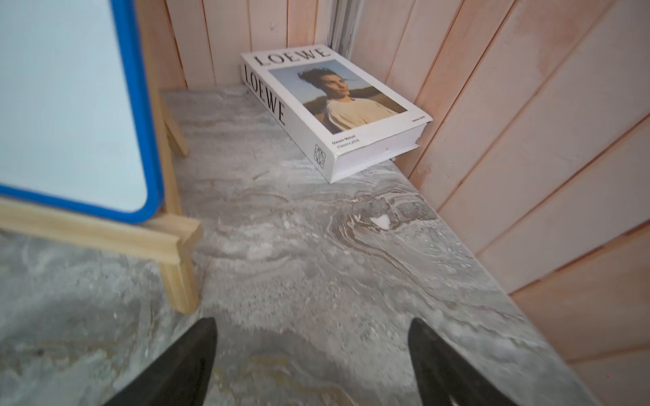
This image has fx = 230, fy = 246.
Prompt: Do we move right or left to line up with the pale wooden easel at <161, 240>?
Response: Left.

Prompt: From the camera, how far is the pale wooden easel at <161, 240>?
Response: 4.3 in.

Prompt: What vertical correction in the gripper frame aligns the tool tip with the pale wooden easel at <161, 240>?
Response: 0.9 in up.

